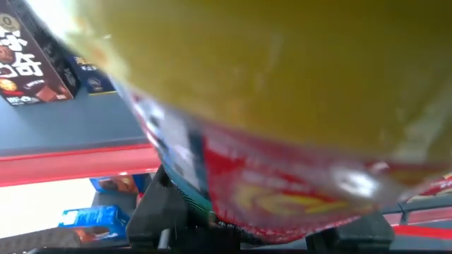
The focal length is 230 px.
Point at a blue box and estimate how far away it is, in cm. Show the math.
Position in the image: (97, 222)
Edges: (92, 207), (96, 240)
Size in the image = √((96 − 92)² + (240 − 207)²) = 33 px
Actual size ≈ 7.7 cm
Distance from the camera = focal length × actual size ÷ size in the image = 230 × 7.7 ÷ 33 = 53.7 cm
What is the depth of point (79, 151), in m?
0.273
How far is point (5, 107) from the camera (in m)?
0.322
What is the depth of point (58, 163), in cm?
27.3
